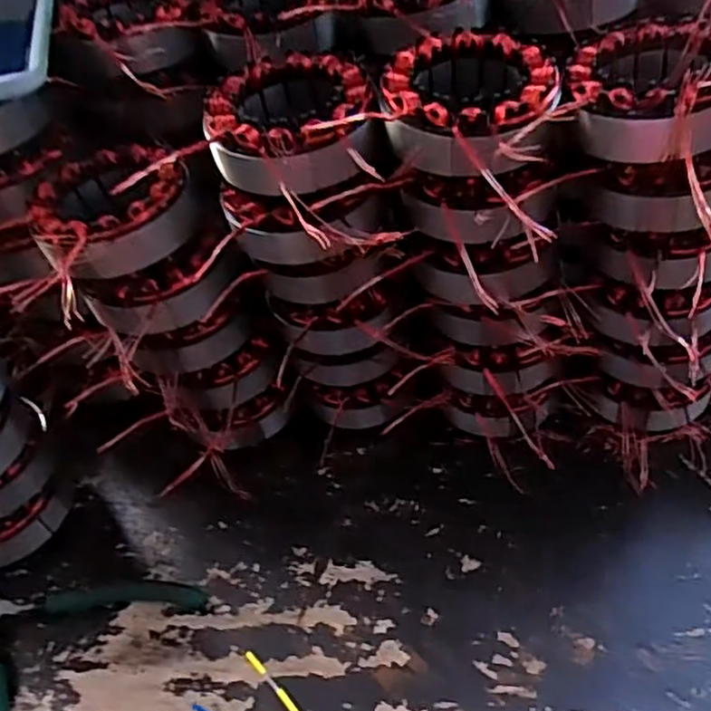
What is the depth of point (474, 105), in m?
0.316
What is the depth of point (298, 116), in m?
0.327
